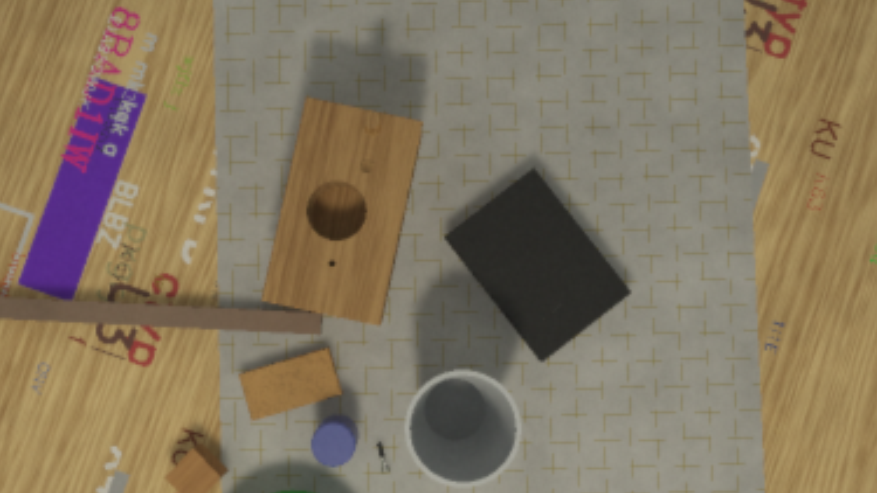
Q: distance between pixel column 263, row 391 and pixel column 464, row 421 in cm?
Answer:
14.3
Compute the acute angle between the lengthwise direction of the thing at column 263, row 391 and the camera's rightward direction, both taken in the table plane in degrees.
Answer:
17
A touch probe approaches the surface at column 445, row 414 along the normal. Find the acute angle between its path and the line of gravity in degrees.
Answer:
0
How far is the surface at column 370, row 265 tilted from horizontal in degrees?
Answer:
0
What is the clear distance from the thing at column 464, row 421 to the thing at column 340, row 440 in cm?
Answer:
4.1
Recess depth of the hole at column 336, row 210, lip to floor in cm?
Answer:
3.3
